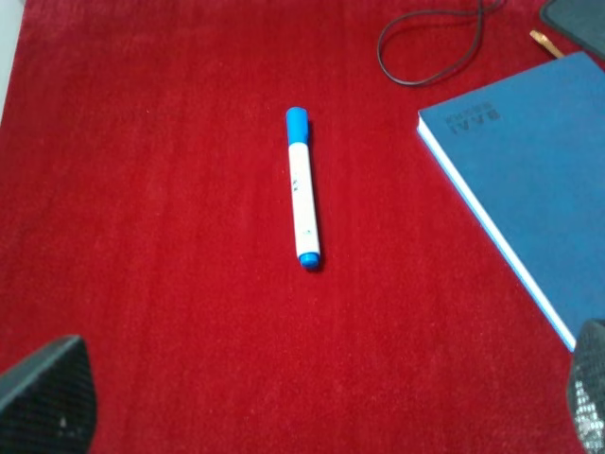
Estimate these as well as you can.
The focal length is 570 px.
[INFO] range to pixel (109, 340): 40.7 cm
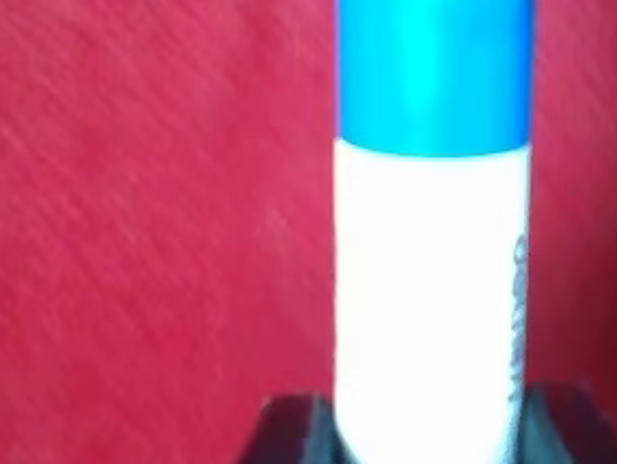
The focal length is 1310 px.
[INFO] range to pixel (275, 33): 22.9 cm
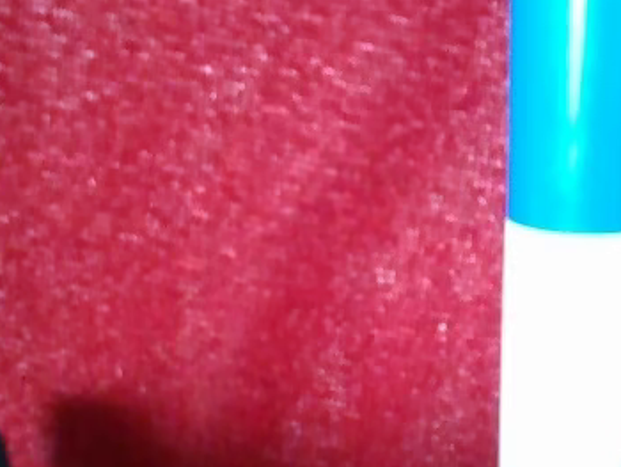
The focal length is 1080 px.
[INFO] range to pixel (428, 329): 13.1 cm
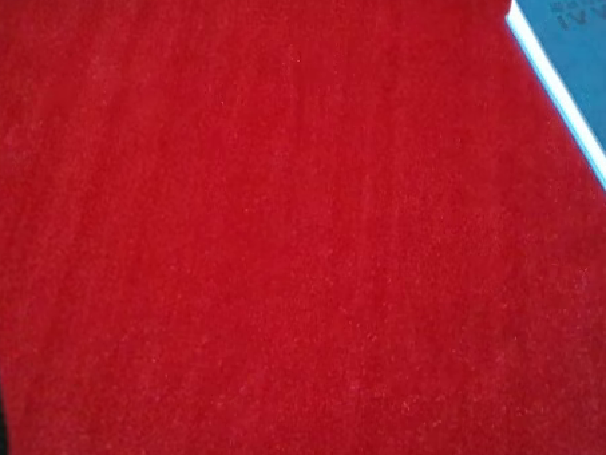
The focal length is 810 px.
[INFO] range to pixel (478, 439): 34.2 cm
